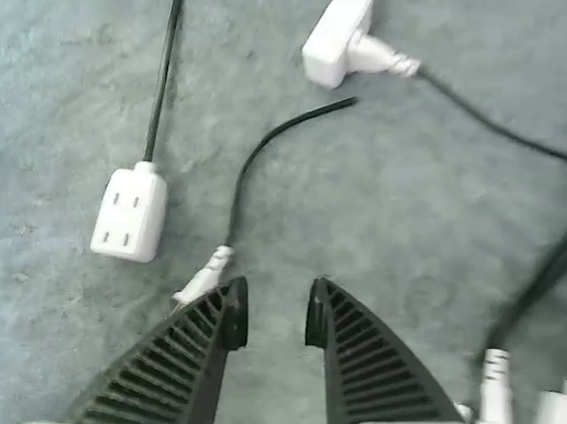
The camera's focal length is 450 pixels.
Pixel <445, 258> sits 23.5 cm from the camera.
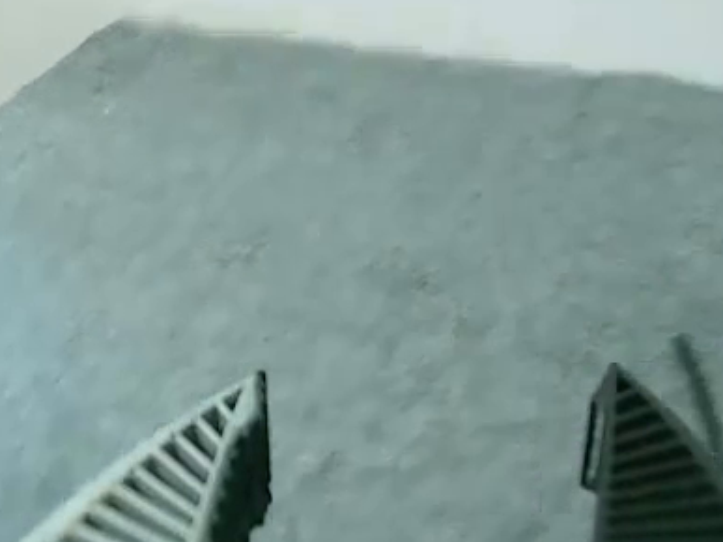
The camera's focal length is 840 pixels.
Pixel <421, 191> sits 40.5 cm from the camera.
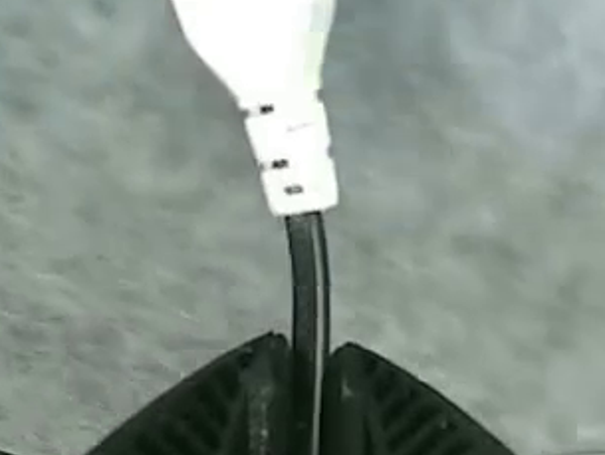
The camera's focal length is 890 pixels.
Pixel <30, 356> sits 18.8 cm from the camera.
